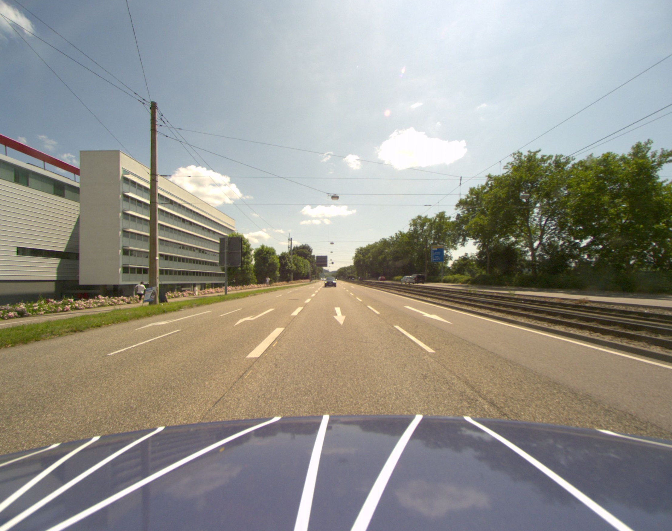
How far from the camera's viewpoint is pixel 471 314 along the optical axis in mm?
10929

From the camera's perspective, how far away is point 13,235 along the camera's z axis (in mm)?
46340

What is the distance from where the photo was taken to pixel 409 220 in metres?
73.1

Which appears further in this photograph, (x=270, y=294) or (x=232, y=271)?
(x=232, y=271)

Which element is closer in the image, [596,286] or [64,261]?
[596,286]

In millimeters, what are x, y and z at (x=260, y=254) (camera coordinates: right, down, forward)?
(-14183, -2023, 50948)

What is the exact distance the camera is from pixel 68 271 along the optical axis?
55.8 metres

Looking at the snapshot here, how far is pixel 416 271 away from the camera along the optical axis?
78065 millimetres

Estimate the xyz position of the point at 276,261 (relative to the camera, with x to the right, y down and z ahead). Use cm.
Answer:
(-1085, -58, 4956)

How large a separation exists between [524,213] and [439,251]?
86.4ft

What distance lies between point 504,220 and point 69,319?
126 feet

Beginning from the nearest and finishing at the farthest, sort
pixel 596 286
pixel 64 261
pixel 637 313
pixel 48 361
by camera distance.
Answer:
pixel 48 361 → pixel 637 313 → pixel 596 286 → pixel 64 261

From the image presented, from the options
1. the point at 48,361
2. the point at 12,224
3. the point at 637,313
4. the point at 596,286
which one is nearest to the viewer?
the point at 48,361

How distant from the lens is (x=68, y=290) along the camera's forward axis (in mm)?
54555

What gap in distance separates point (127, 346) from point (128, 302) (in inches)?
543

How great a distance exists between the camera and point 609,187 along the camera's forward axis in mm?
25551

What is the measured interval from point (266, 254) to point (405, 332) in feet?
147

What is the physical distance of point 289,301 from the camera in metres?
19.0

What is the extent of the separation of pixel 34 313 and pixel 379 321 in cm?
1559

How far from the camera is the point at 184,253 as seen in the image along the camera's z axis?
70420 mm

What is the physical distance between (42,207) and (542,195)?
270 feet

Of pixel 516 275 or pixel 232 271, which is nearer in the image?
pixel 232 271

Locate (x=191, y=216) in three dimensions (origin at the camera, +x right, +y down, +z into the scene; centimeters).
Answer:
(-3985, -1334, 7464)
